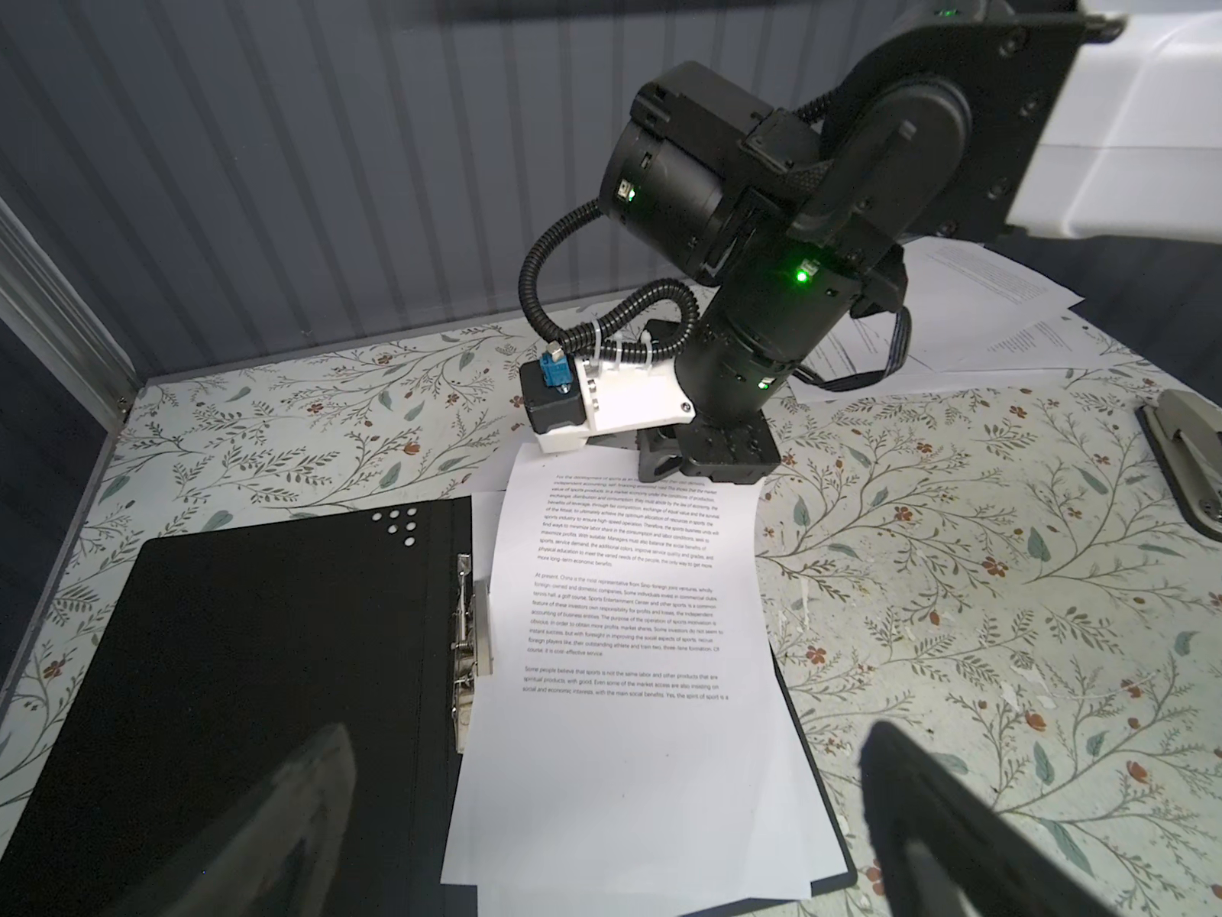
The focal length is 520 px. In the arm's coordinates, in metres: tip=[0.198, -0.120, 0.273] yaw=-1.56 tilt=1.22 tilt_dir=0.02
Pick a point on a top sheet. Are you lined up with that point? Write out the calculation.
Top sheet: pixel (625, 604)
Spot straight below the gripper: (609, 904)
Error right in the picture ≈ 0.017 m
Error up in the picture ≈ 0.170 m
Picture right, in the arm's axes = (cos(yaw), sin(yaw)) = (cos(-1.56), sin(-1.56)) = (0.011, -1.000)
Picture up, in the arm's axes = (-sin(yaw), cos(yaw)) = (1.000, 0.011)
Move = error right × picture right + error up × picture up = 0.017 × (0.011, -1.000) + 0.170 × (1.000, 0.011) = (0.170, -0.015) m
New position = tip + move = (0.198, -0.120) + (0.170, -0.015) = (0.368, -0.135) m
Length of the move = √(0.170² + (-0.015)²) = 0.171 m
Lined up (within 0.02 m)? 0.171 ≥ 0.02, so no
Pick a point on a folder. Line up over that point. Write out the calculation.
Folder: pixel (251, 675)
Spot straight below the gripper: (609, 904)
Error right in the picture ≈ -0.252 m
Error up in the picture ≈ 0.122 m
Picture right, in the arm's axes = (cos(yaw), sin(yaw)) = (cos(-1.56), sin(-1.56)) = (0.011, -1.000)
Picture up, in the arm's axes = (-sin(yaw), cos(yaw)) = (1.000, 0.011)
Move = error right × picture right + error up × picture up = -0.252 × (0.011, -1.000) + 0.122 × (1.000, 0.011) = (0.119, 0.253) m
New position = tip + move = (0.198, -0.120) + (0.119, 0.253) = (0.317, 0.133) m
Length of the move = √(0.119² + 0.253²) = 0.280 m
Lined up before the move (within 0.02 m)? 0.280 ≥ 0.02, so no
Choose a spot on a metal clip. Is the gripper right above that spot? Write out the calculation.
Metal clip: pixel (465, 635)
Spot straight below the gripper: (609, 904)
Error right in the picture ≈ -0.103 m
Error up in the picture ≈ 0.146 m
Picture right, in the arm's axes = (cos(yaw), sin(yaw)) = (cos(-1.56), sin(-1.56)) = (0.011, -1.000)
Picture up, in the arm's axes = (-sin(yaw), cos(yaw)) = (1.000, 0.011)
Move = error right × picture right + error up × picture up = -0.103 × (0.011, -1.000) + 0.146 × (1.000, 0.011) = (0.145, 0.105) m
New position = tip + move = (0.198, -0.120) + (0.145, 0.105) = (0.343, -0.015) m
Length of the move = √(0.145² + 0.105²) = 0.179 m
Lined up (within 0.02 m)? 0.179 ≥ 0.02, so no
